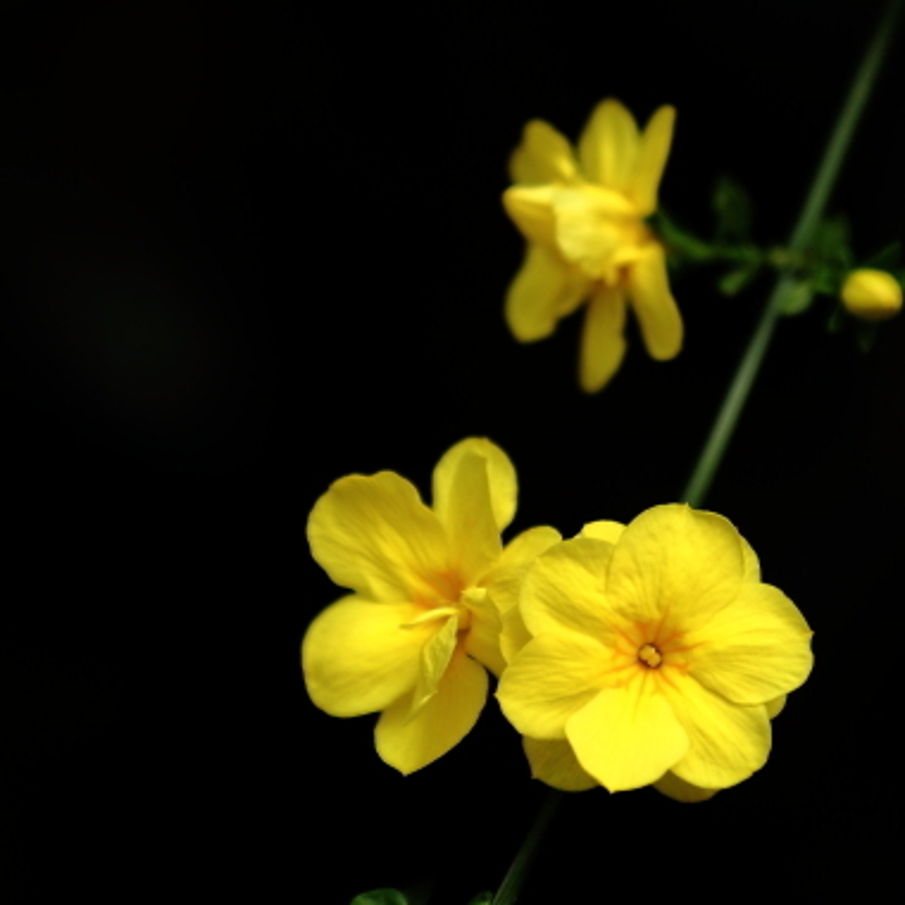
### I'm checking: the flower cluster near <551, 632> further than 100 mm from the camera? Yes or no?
yes

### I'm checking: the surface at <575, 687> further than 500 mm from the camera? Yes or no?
no

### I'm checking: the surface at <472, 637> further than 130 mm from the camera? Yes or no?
yes

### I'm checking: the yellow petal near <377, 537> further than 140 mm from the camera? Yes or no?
yes

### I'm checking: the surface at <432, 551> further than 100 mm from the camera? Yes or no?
yes

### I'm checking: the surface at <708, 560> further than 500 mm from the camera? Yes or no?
no

